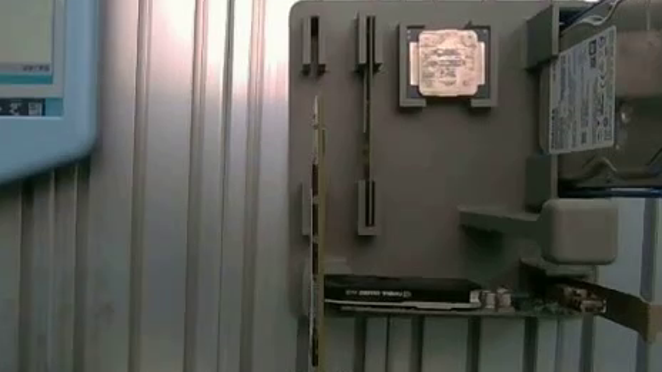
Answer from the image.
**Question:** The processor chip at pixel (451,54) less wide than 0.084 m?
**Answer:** yes

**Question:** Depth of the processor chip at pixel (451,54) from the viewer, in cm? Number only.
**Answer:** 36.7

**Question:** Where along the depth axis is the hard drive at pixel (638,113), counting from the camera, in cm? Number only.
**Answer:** 26.6

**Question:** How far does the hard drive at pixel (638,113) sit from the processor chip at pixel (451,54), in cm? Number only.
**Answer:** 12.9

